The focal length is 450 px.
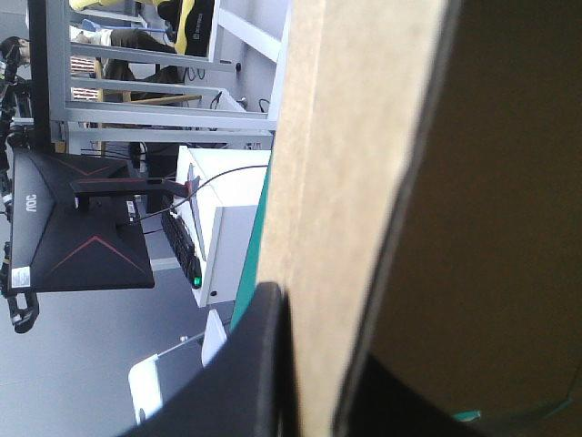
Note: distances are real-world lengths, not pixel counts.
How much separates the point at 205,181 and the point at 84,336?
66.02 inches

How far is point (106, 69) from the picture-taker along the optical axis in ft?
11.209

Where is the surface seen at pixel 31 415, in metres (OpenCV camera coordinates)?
(-1.268, 1.093, 2.250)

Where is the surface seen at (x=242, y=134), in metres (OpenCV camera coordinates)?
(-0.201, -0.274, 2.014)

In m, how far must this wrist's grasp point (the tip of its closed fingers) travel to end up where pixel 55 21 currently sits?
1.650

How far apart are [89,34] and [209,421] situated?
155.14 inches

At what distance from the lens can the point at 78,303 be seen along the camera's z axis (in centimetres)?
282.8

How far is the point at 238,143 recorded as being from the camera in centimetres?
202.7

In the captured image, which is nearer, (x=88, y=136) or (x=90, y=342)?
(x=88, y=136)

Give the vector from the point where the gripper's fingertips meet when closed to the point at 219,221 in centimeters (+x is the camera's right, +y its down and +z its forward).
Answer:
(-22.5, 5.5, 136.3)

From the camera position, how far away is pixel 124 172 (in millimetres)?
1747

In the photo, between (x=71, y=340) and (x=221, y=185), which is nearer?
(x=221, y=185)

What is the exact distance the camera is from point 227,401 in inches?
2.63

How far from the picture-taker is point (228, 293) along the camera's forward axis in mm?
1659

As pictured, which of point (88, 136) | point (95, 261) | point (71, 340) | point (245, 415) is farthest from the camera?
point (71, 340)

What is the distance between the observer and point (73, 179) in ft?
5.257

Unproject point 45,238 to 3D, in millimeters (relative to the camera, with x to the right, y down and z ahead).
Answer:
(-717, 130, 1349)

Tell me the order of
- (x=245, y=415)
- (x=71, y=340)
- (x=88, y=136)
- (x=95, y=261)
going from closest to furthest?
1. (x=245, y=415)
2. (x=95, y=261)
3. (x=88, y=136)
4. (x=71, y=340)

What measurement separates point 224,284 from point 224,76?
5.208 ft

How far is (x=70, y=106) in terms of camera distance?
173.8 cm

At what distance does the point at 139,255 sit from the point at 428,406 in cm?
142.9

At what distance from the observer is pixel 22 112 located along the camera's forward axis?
192.2 centimetres

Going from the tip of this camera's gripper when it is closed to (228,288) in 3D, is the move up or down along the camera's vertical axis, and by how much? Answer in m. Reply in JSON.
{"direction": "down", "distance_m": 0.308}

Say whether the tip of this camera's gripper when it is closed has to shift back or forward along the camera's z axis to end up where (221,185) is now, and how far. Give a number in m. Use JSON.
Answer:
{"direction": "forward", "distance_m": 1.434}

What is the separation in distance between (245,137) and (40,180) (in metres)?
0.829

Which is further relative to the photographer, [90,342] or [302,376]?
[90,342]

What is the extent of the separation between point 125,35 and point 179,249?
7.715ft
